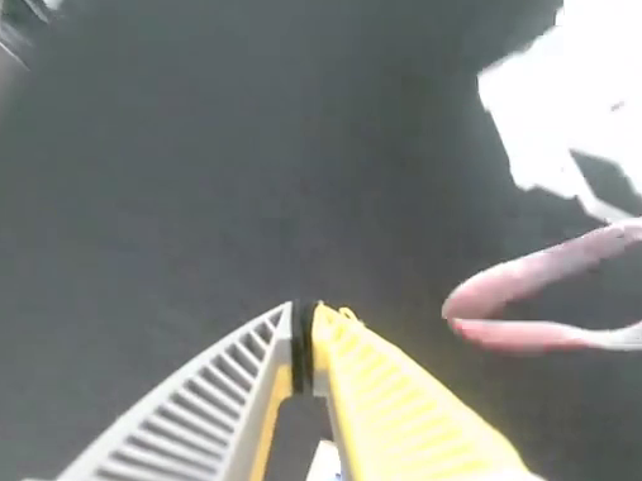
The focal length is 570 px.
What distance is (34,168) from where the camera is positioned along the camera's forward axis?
381 mm

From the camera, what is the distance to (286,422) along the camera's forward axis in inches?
11.89

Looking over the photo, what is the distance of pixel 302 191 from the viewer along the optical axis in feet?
1.05

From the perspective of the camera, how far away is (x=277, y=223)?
1.053ft

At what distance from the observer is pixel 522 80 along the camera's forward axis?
29.7 cm

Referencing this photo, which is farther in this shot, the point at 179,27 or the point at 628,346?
the point at 179,27

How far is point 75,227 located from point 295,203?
5.79 inches

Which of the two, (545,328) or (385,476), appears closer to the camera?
(385,476)

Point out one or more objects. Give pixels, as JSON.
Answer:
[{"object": "red cable", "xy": [523, 336]}]

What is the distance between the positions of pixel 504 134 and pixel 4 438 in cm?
34.0

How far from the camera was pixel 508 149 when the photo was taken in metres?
0.29

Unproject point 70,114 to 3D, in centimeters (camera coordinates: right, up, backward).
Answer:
(-16.4, 8.3, -38.0)

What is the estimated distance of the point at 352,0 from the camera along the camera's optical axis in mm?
334

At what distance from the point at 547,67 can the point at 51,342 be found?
324 mm

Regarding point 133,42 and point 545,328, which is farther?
point 133,42

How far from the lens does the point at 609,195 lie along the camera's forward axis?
277 mm

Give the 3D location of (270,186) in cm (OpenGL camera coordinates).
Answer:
(-2.9, 3.1, -32.6)

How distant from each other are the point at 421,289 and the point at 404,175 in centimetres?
6.1
